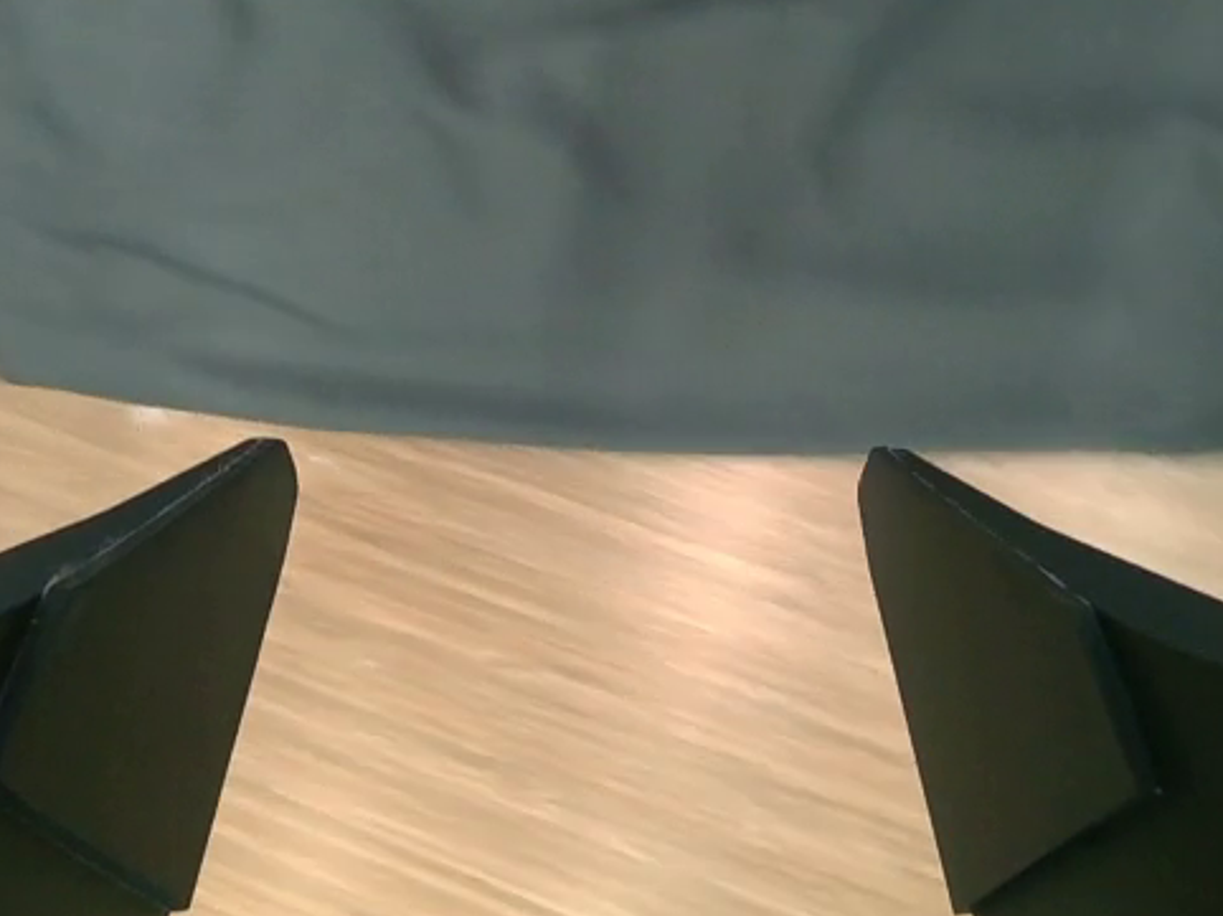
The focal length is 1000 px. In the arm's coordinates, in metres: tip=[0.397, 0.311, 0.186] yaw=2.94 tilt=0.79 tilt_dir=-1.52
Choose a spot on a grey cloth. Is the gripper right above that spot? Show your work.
Grey cloth: pixel (676, 95)
Spot straight below the gripper: (713, 347)
Offset right in the picture: about -0.013 m
Offset up in the picture: about 0.078 m
Picture right, in the arm's axes = (cos(yaw), sin(yaw)) = (cos(2.94), sin(2.94)) = (-0.980, 0.200)
Picture up, in the arm's axes = (-sin(yaw), cos(yaw)) = (-0.200, -0.980)
Move = offset right * picture right + offset up * picture up = -0.013 * (-0.980, 0.200) + 0.078 * (-0.200, -0.980) = (-0.003, -0.079) m
New position = tip + move = (0.397, 0.311) + (-0.003, -0.079) = (0.394, 0.232) m
Length of the move = sqrt((-0.003)^2 + (-0.079)^2) = 0.079 m
Lined up (within 0.02 m)? 0.079 >= 0.02, so no
